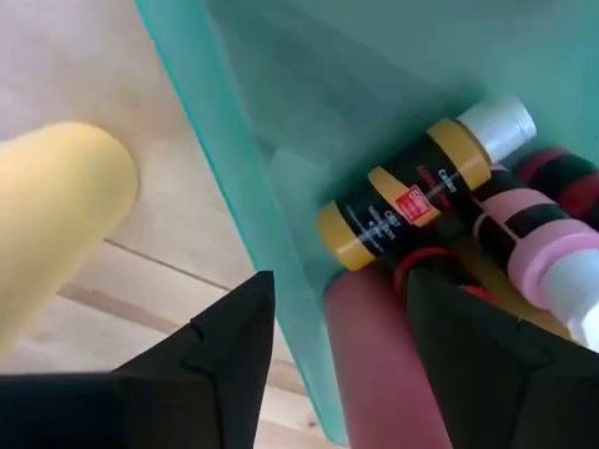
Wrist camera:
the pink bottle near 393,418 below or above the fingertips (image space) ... below
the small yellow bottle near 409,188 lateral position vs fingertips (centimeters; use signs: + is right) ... 2.9
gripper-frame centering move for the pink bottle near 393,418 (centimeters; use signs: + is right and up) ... [1.8, -5.8]
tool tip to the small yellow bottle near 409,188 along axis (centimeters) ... 6.7
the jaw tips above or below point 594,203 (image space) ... below
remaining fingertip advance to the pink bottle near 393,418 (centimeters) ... 1.3
